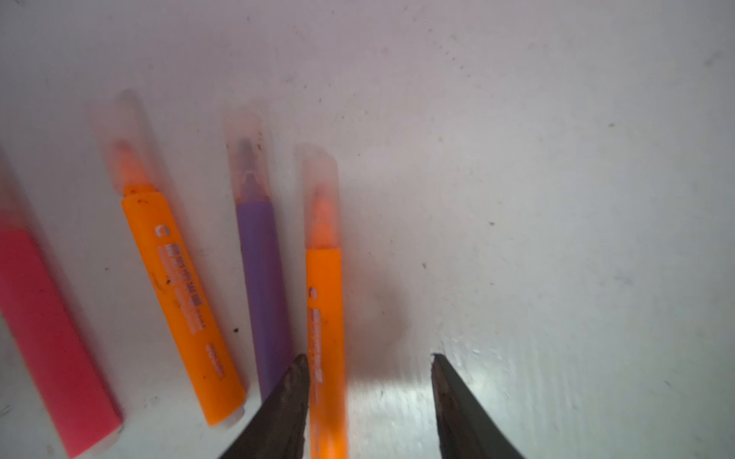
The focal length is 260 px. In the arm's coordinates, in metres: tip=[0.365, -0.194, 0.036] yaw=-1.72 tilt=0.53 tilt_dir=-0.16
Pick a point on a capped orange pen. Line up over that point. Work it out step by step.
Capped orange pen: pixel (324, 317)
Where the gripper would land: (367, 348)
Gap right in the picture ≈ -0.018 m
Gap up in the picture ≈ 0.017 m
Picture right, in the arm's axes = (cos(yaw), sin(yaw)) = (cos(-1.72), sin(-1.72)) = (-0.149, -0.989)
Picture up, in the arm's axes = (-sin(yaw), cos(yaw)) = (0.989, -0.149)
Move = gap right × picture right + gap up × picture up = -0.018 × (-0.149, -0.989) + 0.017 × (0.989, -0.149) = (0.019, 0.015) m
Target = tip + move = (0.365, -0.194) + (0.019, 0.015) = (0.384, -0.179) m
Length of the move = √(0.019² + 0.015²) = 0.024 m
Lined up already (within 0.02 m)? 0.024 ≥ 0.02, so no
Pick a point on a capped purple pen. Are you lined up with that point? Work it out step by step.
Capped purple pen: pixel (262, 297)
Where the gripper would land: (367, 348)
Gap right in the picture ≈ -0.044 m
Gap up in the picture ≈ 0.024 m
Picture right, in the arm's axes = (cos(yaw), sin(yaw)) = (cos(-1.72), sin(-1.72)) = (-0.149, -0.989)
Picture up, in the arm's axes = (-sin(yaw), cos(yaw)) = (0.989, -0.149)
Move = gap right × picture right + gap up × picture up = -0.044 × (-0.149, -0.989) + 0.024 × (0.989, -0.149) = (0.030, 0.040) m
Target = tip + move = (0.365, -0.194) + (0.030, 0.040) = (0.395, -0.154) m
Length of the move = √(0.030² + 0.040²) = 0.050 m
Lined up (within 0.02 m)? 0.050 ≥ 0.02, so no
